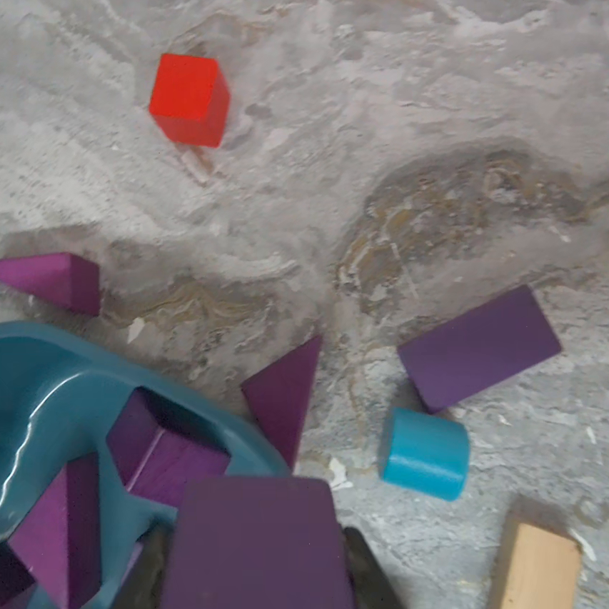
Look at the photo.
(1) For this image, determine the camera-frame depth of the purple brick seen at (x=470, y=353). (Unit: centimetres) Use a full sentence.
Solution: From the viewpoint of this photo, the purple brick seen at (x=470, y=353) is 20.5 centimetres away.
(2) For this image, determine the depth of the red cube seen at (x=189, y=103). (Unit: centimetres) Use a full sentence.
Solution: From the viewpoint of this photo, the red cube seen at (x=189, y=103) is 22.9 centimetres away.
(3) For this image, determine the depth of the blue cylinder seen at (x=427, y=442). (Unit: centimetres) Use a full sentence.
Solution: From the viewpoint of this photo, the blue cylinder seen at (x=427, y=442) is 18.9 centimetres away.
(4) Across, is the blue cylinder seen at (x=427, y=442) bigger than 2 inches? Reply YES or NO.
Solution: NO
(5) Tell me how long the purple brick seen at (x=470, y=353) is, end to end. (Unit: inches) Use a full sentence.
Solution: The length of the purple brick seen at (x=470, y=353) is about 2.4 inches.
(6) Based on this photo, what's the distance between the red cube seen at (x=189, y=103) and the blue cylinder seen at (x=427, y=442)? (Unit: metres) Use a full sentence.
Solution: From the red cube seen at (x=189, y=103) to the blue cylinder seen at (x=427, y=442) it is 0.176 metres.
